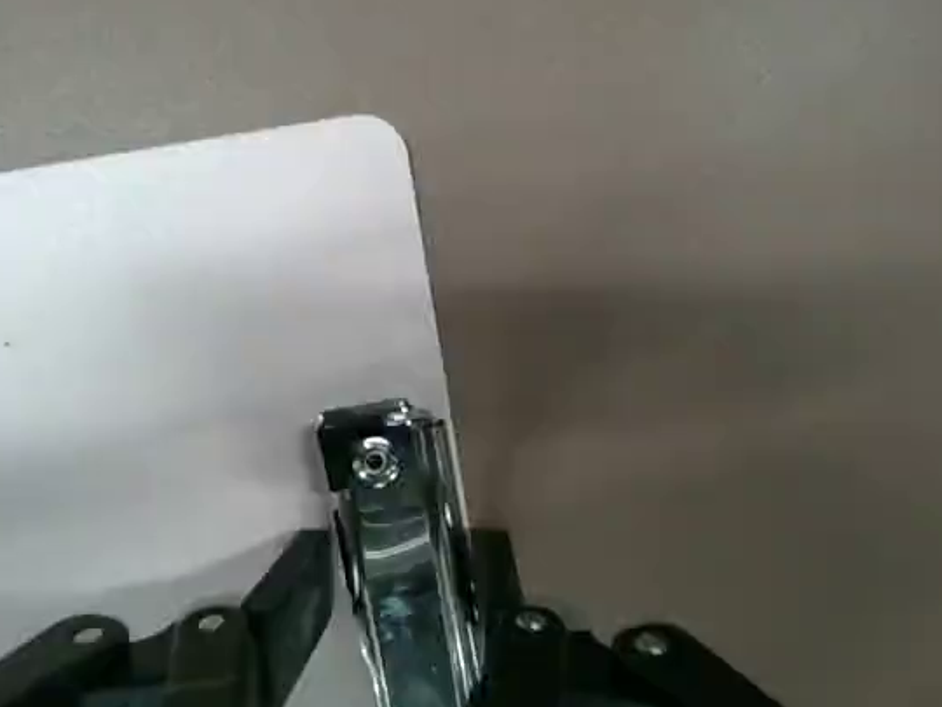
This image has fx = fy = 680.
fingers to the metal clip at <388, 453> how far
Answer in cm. Around 3.3 cm to the metal clip at <388, 453>.
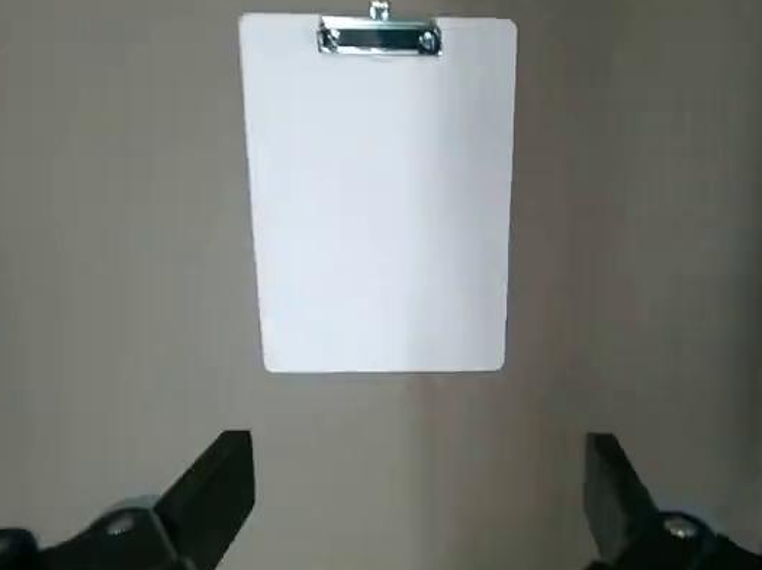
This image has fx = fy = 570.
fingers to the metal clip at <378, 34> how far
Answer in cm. Around 38.0 cm to the metal clip at <378, 34>.
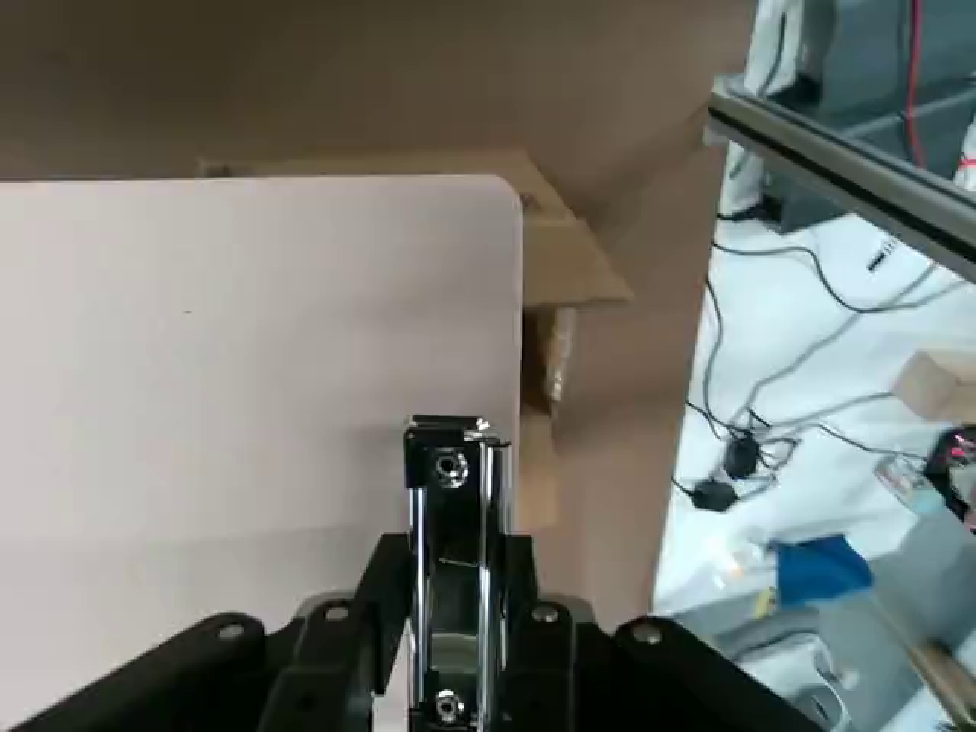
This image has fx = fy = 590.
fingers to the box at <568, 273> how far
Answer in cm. Around 32.2 cm to the box at <568, 273>.
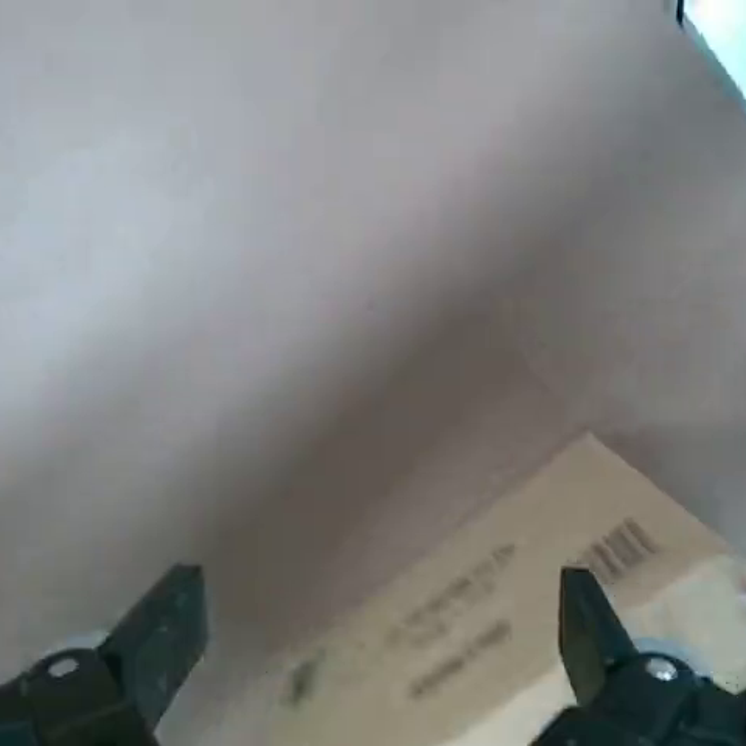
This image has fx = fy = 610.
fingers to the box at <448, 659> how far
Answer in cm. Around 27.9 cm to the box at <448, 659>.
